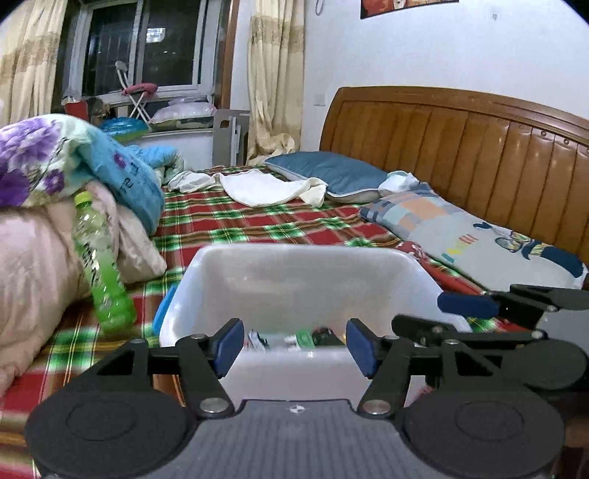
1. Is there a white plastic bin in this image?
yes
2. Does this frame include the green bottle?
yes
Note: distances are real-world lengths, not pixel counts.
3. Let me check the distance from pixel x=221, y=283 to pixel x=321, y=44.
199.8 cm
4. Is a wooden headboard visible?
yes
